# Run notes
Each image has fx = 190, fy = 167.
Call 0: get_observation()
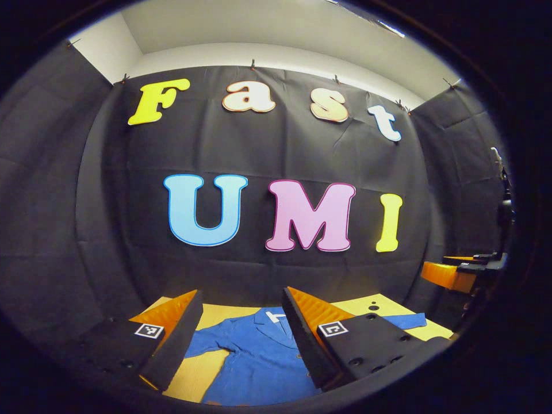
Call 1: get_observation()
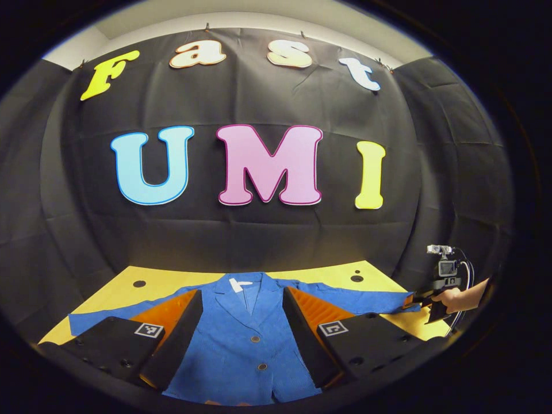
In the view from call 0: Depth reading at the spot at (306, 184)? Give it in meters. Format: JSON {"result_m": 0.717}
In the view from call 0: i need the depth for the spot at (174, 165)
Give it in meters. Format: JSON {"result_m": 0.635}
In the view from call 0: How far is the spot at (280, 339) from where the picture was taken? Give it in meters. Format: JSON {"result_m": 0.464}
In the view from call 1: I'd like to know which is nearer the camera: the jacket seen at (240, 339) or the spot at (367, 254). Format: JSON {"result": "jacket seen at (240, 339)"}
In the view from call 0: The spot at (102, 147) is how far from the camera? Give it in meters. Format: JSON {"result_m": 0.531}
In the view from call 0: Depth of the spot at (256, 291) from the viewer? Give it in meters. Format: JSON {"result_m": 0.706}
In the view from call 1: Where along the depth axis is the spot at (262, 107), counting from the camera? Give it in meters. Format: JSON {"result_m": 0.543}
